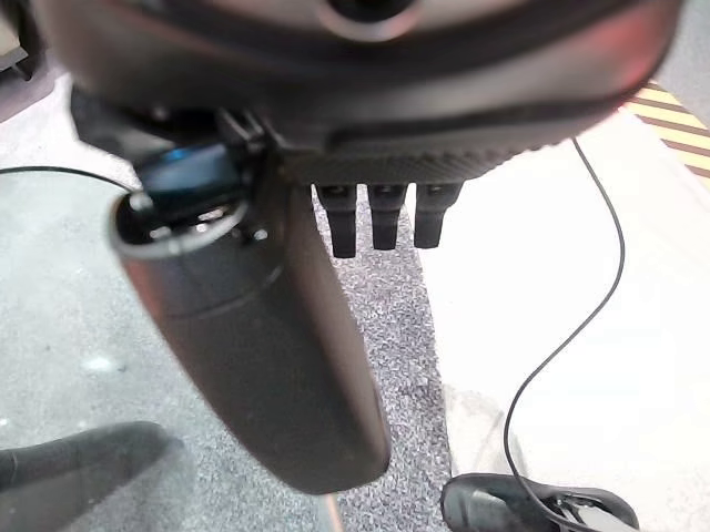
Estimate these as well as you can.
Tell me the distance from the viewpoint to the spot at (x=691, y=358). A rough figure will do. 0.48 m from the camera.
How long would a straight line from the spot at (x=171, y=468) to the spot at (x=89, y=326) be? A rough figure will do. About 0.31 m.
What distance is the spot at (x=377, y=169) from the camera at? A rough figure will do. Close to 0.06 m.
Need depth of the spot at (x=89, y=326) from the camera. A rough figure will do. It's about 0.59 m away.
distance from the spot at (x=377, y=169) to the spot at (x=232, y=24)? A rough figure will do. It's about 0.03 m.
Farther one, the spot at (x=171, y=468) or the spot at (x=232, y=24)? The more distant is the spot at (x=171, y=468).
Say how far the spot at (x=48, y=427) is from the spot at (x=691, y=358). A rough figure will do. I'd say 0.98 m.
